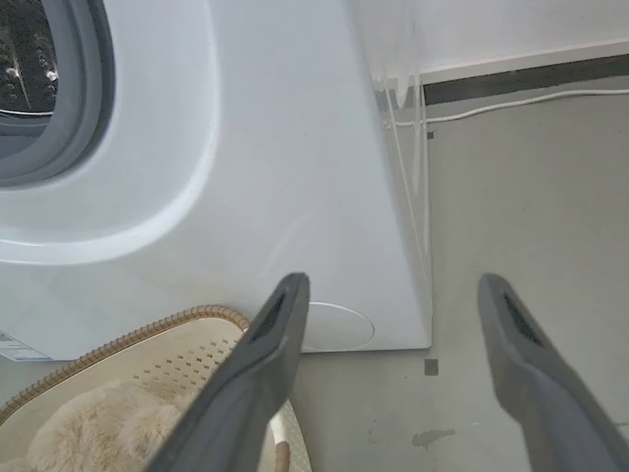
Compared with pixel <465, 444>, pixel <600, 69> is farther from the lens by 27.3 centimeters.
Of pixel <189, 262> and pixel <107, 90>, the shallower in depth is pixel <107, 90>.
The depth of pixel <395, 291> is 38.4 centimeters.
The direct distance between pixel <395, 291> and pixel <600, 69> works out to 62.7 centimeters.
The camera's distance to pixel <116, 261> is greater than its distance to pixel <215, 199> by 8.1 centimeters.
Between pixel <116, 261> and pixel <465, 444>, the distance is 38.5 centimeters.
